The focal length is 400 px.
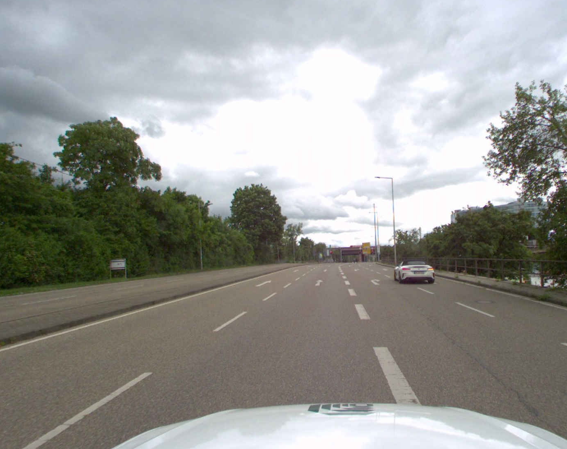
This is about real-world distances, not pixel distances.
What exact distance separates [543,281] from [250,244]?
65462mm

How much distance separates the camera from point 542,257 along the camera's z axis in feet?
51.2

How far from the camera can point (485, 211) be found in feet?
98.2

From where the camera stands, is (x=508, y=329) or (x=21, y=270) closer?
(x=508, y=329)

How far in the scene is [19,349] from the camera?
7584 mm

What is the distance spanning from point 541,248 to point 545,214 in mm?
1623

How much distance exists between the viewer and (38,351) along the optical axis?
24.0ft

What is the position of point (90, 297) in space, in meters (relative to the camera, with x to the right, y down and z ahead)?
(-7.85, 3.05, 17.57)

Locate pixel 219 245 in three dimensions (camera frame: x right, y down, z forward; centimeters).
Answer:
(-891, 322, 6043)

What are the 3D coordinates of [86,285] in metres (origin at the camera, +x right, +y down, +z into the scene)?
(-11.78, 3.73, 25.92)

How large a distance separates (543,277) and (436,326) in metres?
8.44

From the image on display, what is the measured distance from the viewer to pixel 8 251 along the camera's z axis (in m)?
22.1

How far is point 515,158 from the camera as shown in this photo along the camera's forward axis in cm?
1424

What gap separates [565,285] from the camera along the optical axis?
568 inches

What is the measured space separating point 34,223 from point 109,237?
466 centimetres

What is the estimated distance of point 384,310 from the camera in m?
10.7

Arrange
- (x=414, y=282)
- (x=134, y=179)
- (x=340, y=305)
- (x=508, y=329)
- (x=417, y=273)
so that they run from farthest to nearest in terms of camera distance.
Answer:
(x=134, y=179), (x=414, y=282), (x=417, y=273), (x=340, y=305), (x=508, y=329)

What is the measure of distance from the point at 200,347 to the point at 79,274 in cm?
2294

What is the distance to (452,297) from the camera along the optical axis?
520 inches

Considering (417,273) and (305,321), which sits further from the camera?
(417,273)

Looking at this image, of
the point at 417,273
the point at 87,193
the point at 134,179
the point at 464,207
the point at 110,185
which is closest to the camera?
the point at 417,273

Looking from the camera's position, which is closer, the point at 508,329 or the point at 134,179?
the point at 508,329

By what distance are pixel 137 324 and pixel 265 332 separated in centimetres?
352
